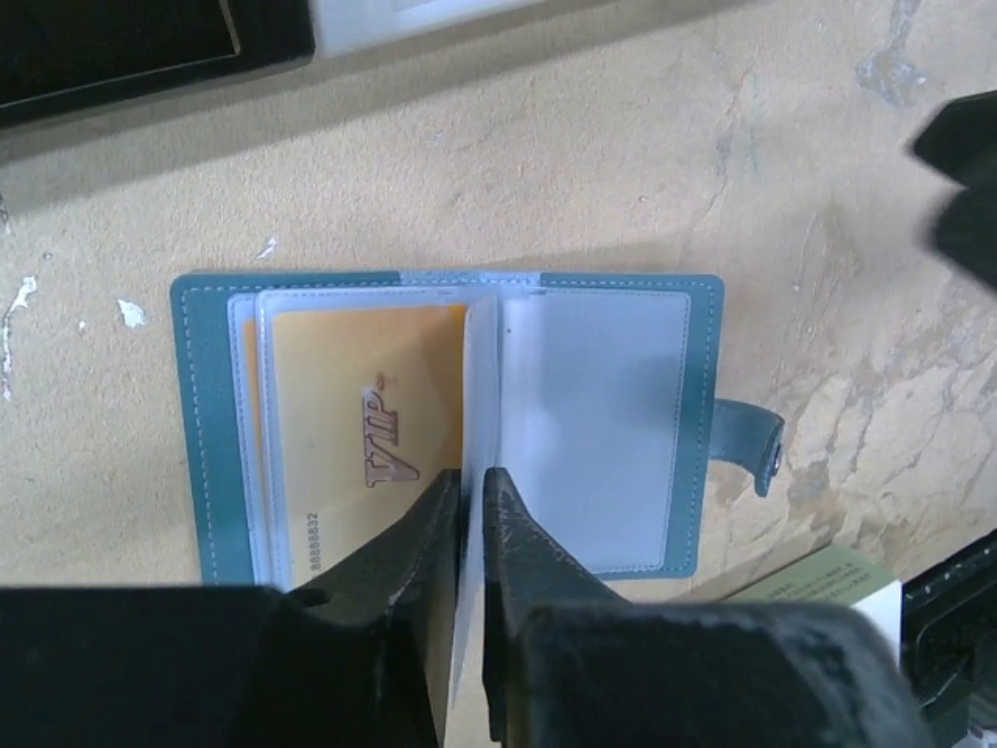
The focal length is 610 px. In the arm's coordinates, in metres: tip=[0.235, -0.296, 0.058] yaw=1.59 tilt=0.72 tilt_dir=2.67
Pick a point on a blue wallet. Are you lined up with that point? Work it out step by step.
Blue wallet: pixel (589, 370)
Going straight down, the gripper lands at: (437, 445)
Gap right in the image ≈ 0.048 m
Gap up in the image ≈ 0.019 m
Image right, in the arm's axes = (cos(yaw), sin(yaw)) = (cos(1.59), sin(1.59)) = (-0.019, 1.000)
Image up, in the arm's axes = (-sin(yaw), cos(yaw)) = (-1.000, -0.019)
Move = gap right * image right + gap up * image up = 0.048 * (-0.019, 1.000) + 0.019 * (-1.000, -0.019) = (-0.020, 0.048) m
Goal = tip + move = (0.235, -0.296) + (-0.020, 0.048) = (0.215, -0.248) m
Length of the move = sqrt((-0.020)^2 + 0.048^2) = 0.052 m
Lined up (within 0.02 m)? 0.052 >= 0.02, so no
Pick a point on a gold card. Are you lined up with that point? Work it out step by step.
Gold card: pixel (368, 377)
Going straight down, the gripper lands at: (437, 445)
Gap right in the image ≈ -0.019 m
Gap up in the image ≈ 0.021 m
Image right, in the arm's axes = (cos(yaw), sin(yaw)) = (cos(1.59), sin(1.59)) = (-0.019, 1.000)
Image up, in the arm's axes = (-sin(yaw), cos(yaw)) = (-1.000, -0.019)
Move = gap right * image right + gap up * image up = -0.019 * (-0.019, 1.000) + 0.021 * (-1.000, -0.019) = (-0.021, -0.019) m
Goal = tip + move = (0.235, -0.296) + (-0.021, -0.019) = (0.214, -0.315) m
Length of the move = sqrt((-0.021)^2 + (-0.019)^2) = 0.028 m
Lined up (within 0.02 m)? 0.028 >= 0.02, so no
